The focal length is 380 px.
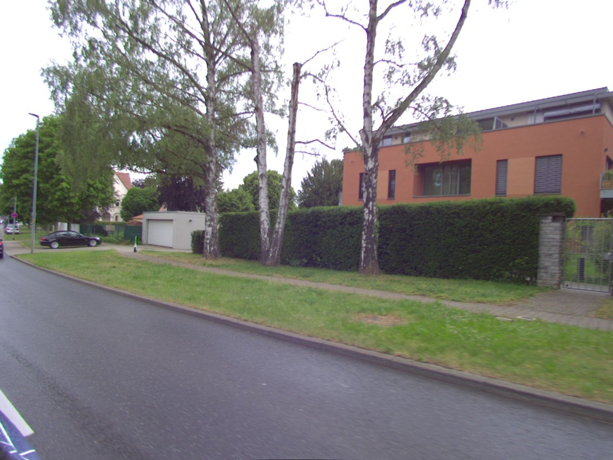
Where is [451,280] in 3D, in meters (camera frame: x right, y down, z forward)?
(4.69, 1.57, 12.46)

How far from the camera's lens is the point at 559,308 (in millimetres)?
7901

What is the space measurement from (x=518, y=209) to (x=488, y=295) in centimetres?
394

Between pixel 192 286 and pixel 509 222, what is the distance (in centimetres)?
957

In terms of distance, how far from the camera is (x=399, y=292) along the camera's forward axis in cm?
969

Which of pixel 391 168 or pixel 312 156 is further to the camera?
pixel 391 168

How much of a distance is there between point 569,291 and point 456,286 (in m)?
2.96

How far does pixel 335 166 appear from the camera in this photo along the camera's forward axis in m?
73.1

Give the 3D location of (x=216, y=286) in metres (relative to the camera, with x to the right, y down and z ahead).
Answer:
(-2.34, 1.43, 9.90)

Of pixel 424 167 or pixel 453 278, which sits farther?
pixel 424 167

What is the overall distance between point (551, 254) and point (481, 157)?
1525 cm

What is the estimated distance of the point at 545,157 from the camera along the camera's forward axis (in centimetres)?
2253

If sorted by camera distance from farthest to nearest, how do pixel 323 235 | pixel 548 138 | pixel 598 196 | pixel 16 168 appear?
1. pixel 16 168
2. pixel 548 138
3. pixel 598 196
4. pixel 323 235

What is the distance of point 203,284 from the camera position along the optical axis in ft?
33.7

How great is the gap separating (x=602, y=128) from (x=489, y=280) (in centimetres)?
1466

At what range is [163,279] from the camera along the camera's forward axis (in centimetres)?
1132

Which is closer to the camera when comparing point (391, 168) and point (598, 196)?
point (598, 196)

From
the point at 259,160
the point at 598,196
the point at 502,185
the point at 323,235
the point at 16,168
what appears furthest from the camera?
the point at 16,168

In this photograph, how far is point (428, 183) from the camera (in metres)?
29.7

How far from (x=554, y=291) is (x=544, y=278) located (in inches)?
33.8

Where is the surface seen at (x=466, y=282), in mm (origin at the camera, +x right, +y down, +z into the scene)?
(4694, 1514, 11363)

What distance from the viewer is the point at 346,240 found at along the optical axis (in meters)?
15.9

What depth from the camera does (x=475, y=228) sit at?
40.9 feet
